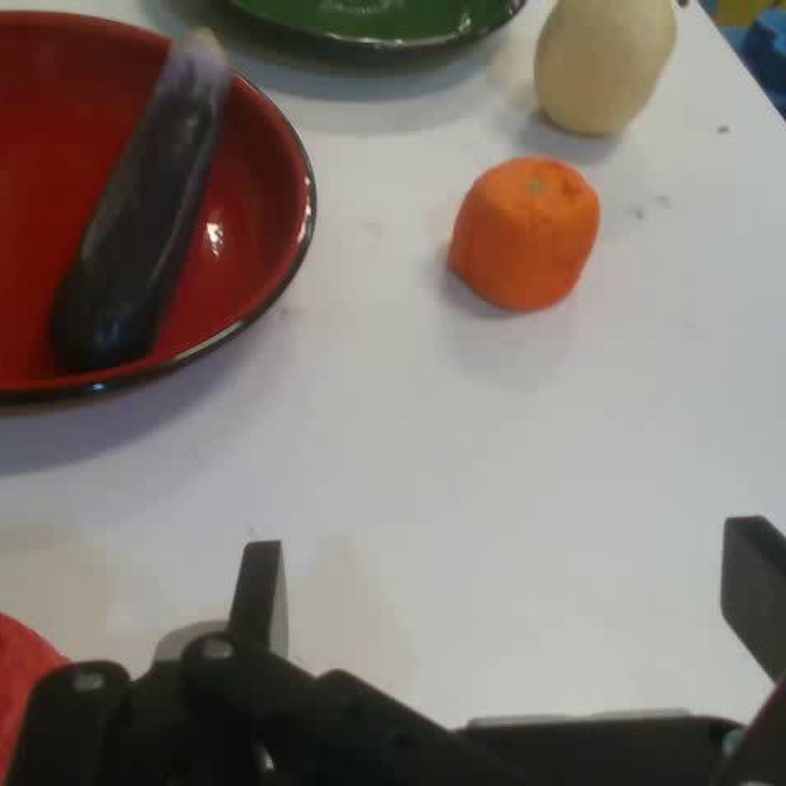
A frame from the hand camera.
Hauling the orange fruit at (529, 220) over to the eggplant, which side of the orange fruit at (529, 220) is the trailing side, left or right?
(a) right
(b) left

a

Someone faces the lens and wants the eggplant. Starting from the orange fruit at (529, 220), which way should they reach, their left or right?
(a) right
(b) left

a

